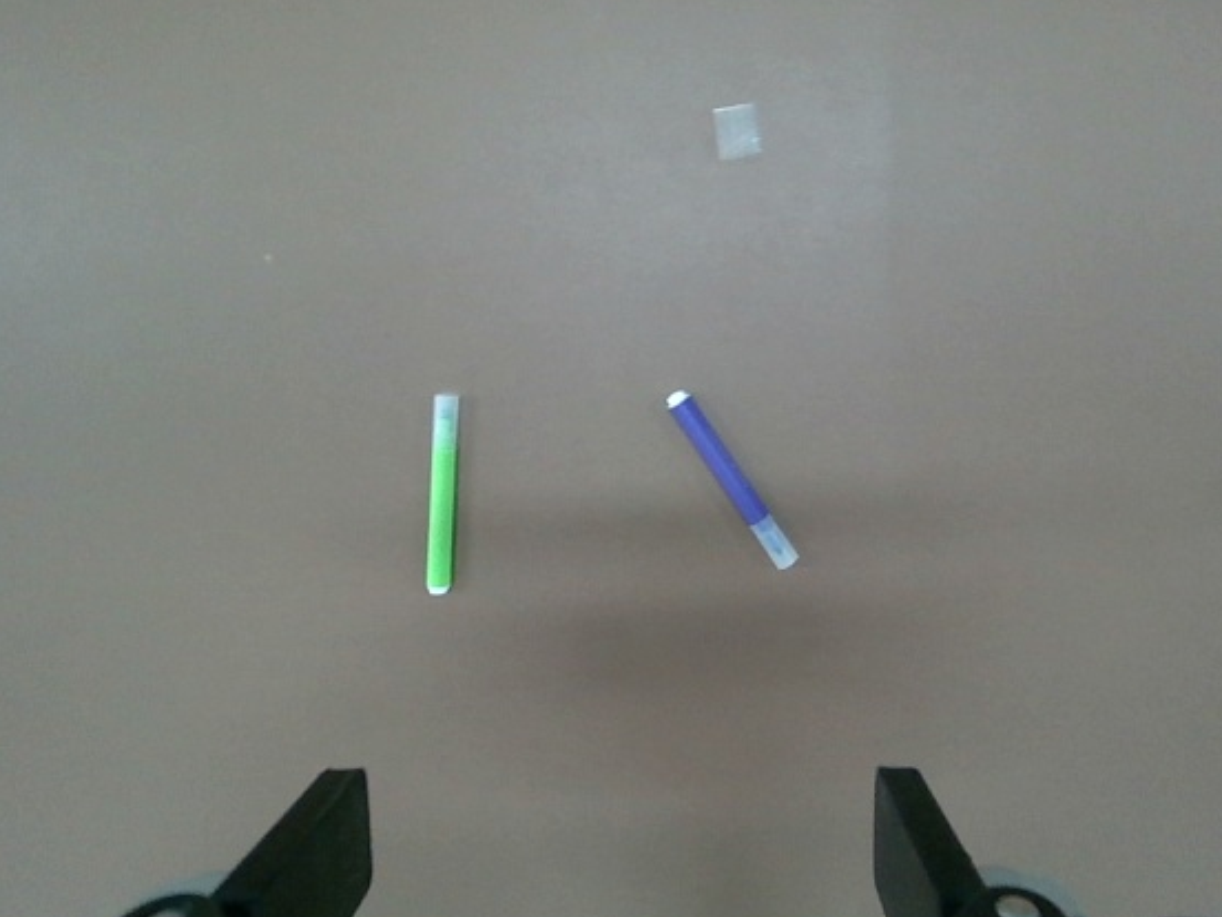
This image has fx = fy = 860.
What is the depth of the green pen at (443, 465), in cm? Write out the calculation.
Real span ≈ 13.2 cm
Endpoints: (440, 595), (446, 395)
Apparent span = √((446 − 440)² + (595 − 395)²) = 200 px
Depth = focal length × real span ÷ apparent span = 860 × 13.2 ÷ 200 = 56.8 cm
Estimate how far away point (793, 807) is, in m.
0.589
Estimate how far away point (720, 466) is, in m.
0.542
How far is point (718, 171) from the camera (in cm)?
52.3
